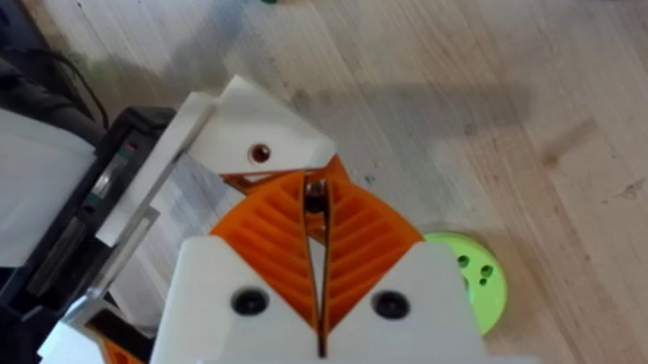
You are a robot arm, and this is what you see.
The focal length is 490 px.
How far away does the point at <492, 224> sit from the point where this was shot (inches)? Roughly 15.1 in.
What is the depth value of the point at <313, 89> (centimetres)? That's 37.8 cm.
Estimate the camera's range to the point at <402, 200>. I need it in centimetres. Maybe 38.6 cm.
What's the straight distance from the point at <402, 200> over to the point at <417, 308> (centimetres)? ~27.2 cm
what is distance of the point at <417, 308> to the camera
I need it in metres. The depth is 0.117 m.
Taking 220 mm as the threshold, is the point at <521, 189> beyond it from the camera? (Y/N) Y
